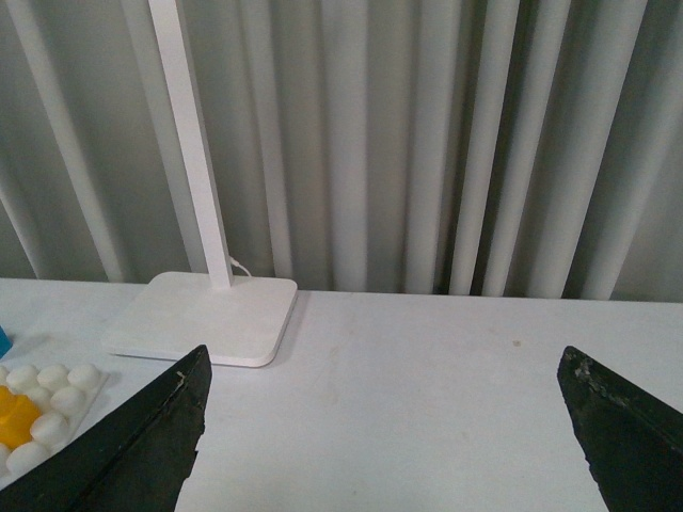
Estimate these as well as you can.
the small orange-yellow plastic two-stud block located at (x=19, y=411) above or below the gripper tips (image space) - below
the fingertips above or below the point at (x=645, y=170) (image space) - below
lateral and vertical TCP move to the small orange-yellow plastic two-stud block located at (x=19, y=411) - left by 29 centimeters; down by 22 centimeters
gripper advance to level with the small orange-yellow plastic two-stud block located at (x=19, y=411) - 17 centimeters
